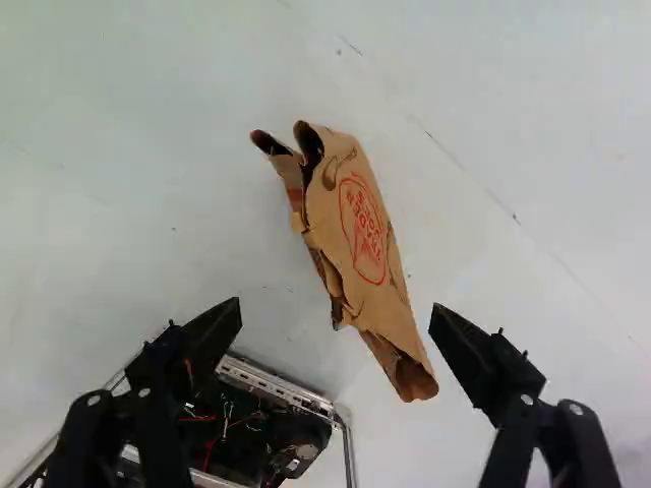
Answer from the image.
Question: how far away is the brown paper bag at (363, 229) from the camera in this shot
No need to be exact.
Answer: ~37 centimeters

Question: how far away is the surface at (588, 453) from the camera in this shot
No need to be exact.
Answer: ~8 centimeters

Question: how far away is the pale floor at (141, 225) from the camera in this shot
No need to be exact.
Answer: ~55 centimeters

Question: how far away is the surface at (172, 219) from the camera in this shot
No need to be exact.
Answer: ~55 centimeters

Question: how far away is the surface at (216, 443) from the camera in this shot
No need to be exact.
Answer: ~55 centimeters

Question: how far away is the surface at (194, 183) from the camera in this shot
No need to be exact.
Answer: ~53 centimeters

